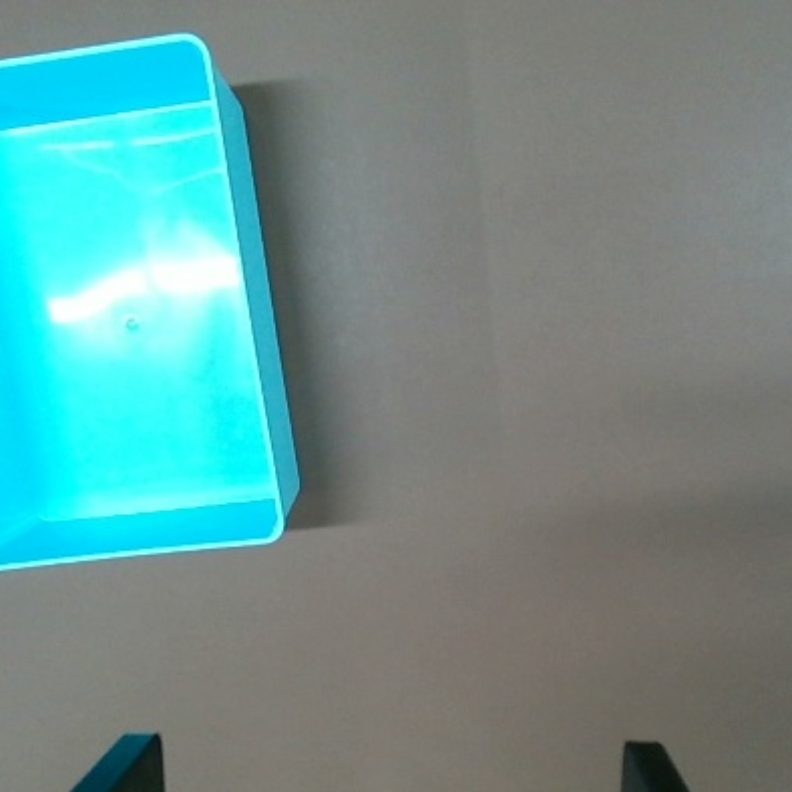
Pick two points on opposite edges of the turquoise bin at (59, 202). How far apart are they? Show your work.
Real size ≈ 32.4 cm
Edges: (30, 57), (106, 556)
Size in pixels = √((106 − 30)² + (556 − 57)²) = 505 px
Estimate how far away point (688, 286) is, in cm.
58.3
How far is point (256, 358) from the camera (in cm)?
52.1
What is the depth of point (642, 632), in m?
0.643
